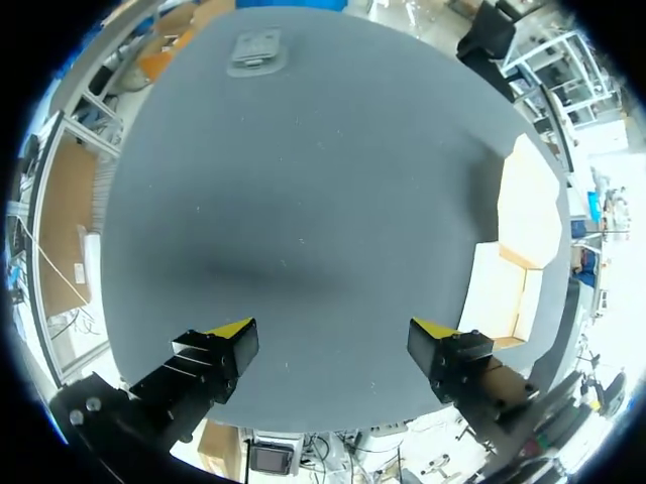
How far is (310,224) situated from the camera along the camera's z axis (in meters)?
0.205

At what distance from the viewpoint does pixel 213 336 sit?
76 millimetres

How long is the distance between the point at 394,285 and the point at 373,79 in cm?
27.8

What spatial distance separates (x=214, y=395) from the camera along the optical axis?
5.6 centimetres

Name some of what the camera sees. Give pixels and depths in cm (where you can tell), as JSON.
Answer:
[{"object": "metal phone stand", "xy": [252, 49]}, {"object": "box", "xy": [515, 257], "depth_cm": 24.9}]

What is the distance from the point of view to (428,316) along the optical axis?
0.236 metres

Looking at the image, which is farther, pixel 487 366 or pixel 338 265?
pixel 338 265

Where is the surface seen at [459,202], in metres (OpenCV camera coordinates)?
(0.172, -0.065, 0.246)

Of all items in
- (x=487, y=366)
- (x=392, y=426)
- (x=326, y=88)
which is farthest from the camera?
(x=392, y=426)

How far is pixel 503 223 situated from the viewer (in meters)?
0.210

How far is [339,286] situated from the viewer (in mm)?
212

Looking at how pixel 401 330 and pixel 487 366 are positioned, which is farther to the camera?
pixel 401 330

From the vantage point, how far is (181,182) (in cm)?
17.5

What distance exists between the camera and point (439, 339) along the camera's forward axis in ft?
0.243

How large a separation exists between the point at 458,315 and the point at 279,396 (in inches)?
10.10

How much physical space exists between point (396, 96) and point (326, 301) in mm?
281

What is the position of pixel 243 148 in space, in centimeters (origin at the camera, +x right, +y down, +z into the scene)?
(-9.3, -10.6, 18.9)

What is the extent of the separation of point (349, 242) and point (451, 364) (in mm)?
162
